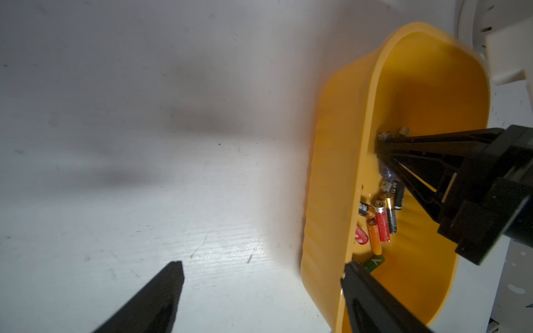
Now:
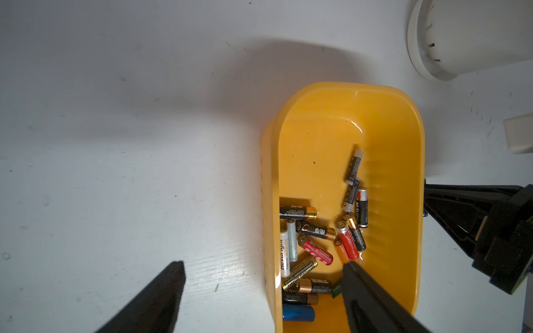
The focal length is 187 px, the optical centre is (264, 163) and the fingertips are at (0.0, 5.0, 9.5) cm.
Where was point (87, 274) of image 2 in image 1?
[102, 228]
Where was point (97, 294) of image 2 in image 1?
[112, 254]
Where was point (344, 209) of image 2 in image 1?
[383, 188]
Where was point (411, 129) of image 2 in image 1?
[479, 100]
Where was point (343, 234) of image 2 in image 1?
[380, 213]
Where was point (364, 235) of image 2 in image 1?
[396, 217]
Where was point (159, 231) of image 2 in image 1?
[196, 184]
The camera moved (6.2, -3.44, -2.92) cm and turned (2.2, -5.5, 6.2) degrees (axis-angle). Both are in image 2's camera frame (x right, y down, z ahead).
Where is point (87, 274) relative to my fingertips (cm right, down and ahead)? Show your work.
In image 1: (102, 228)
Lens distortion: small
Without the rotation = (102, 228) rotated by (-2.2, 5.5, -6.2) degrees = (137, 246)
Shift in x = 137 − 87 = 50 px
Pixels from centre = 137 − 264 = -127 px
Depth = (focal length × move right − pixels from centre × move ahead) ÷ shift = (187 × 6.2 − (-127) × (-2.92)) ÷ 50 = (1159.4 − 370.84) ÷ 50 = 788.56 ÷ 50 = 15.8 cm
Right of the camera ≈ -14.9 cm
Down from the camera ≈ 8.9 cm
From the fingertips = (right, down, depth) − fingertips = (-14.9, 8.9, 15.8) − (0.0, 5.0, 9.5) = (-14.9, 3.9, 6.3) cm
Between the fingers? no
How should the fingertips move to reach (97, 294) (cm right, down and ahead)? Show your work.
In image 1: (112, 254)
Lens distortion: small
Without the rotation = (112, 254) rotated by (-2.2, 5.5, -6.2) degrees = (147, 271)
Shift in x = 147 − 97 = 50 px
Pixels from centre = 147 − 264 = -117 px
Depth = (focal length × move right − pixels from centre × move ahead) ÷ shift = (187 × 6.2 − (-117) × (-2.92)) ÷ 50 = (1159.4 − 341.64) ÷ 50 = 817.76 ÷ 50 = 16.4 cm
Right of the camera ≈ -14.7 cm
Down from the camera ≈ 10.8 cm
From the fingertips = (right, down, depth) − fingertips = (-14.7, 10.8, 16.4) − (0.0, 5.0, 9.5) = (-14.7, 5.8, 6.9) cm
Between the fingers? no
